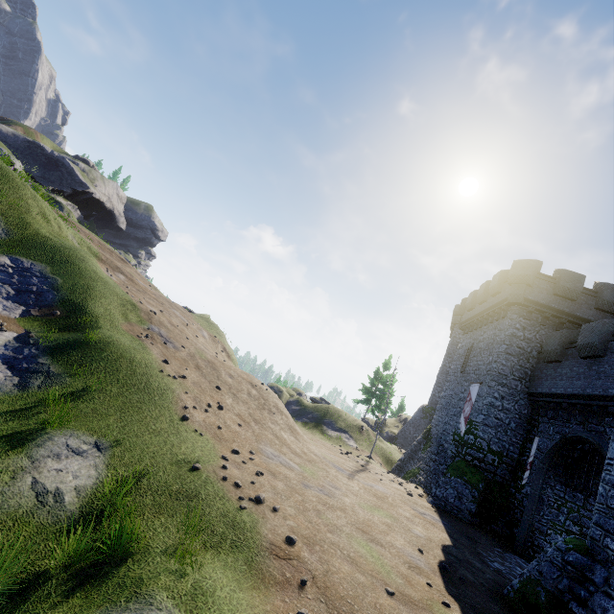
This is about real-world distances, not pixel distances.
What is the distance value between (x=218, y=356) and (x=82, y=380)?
1147 centimetres

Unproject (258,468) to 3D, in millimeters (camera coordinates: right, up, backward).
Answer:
(-1804, -6018, -11430)

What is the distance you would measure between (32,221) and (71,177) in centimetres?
4454

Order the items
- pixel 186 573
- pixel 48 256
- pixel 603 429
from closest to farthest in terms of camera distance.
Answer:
pixel 186 573, pixel 603 429, pixel 48 256

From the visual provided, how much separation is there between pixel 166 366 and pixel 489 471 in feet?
65.5

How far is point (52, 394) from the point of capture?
30.5 feet

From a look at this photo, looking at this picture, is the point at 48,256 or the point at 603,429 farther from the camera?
the point at 48,256

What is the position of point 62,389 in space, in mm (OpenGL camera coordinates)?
(-8046, -2703, -10117)

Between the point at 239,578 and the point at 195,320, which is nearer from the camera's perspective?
the point at 239,578

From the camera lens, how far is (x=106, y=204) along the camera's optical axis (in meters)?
63.2

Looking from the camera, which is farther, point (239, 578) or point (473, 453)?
point (473, 453)

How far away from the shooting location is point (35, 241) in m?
18.7

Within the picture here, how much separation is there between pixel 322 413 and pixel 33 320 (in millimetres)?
26842

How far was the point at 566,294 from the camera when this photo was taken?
20.3 meters

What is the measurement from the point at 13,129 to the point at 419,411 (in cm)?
7961

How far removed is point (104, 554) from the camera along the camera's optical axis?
618cm

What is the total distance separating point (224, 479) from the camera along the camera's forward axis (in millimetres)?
9492

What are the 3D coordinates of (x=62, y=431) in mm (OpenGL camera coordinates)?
(-6835, -3478, -8594)

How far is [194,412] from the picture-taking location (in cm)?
1271

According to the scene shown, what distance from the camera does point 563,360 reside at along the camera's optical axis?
17641mm

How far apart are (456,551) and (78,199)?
72.6 metres

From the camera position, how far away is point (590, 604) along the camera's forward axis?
808cm

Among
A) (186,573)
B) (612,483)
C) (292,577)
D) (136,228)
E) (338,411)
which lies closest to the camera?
(186,573)
